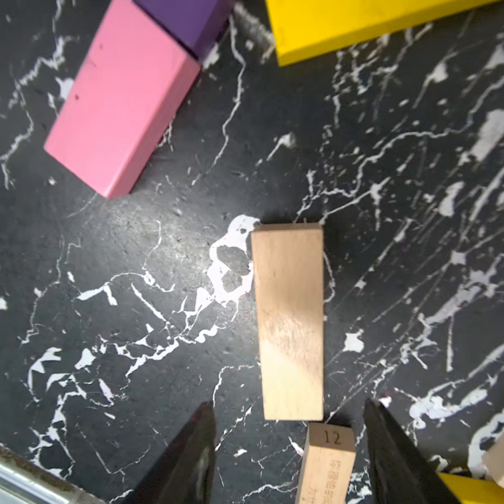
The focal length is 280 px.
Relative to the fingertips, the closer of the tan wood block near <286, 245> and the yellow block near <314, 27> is the tan wood block.
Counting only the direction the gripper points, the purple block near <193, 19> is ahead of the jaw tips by 53 millimetres.
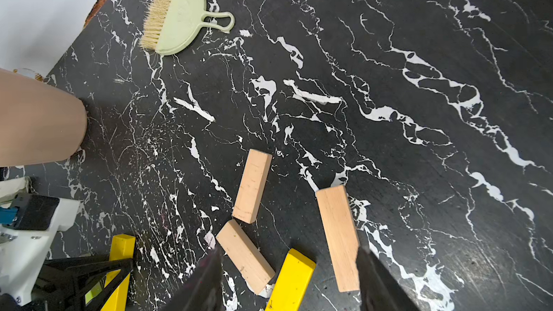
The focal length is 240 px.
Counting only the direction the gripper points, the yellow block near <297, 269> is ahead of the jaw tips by 91 millimetres.
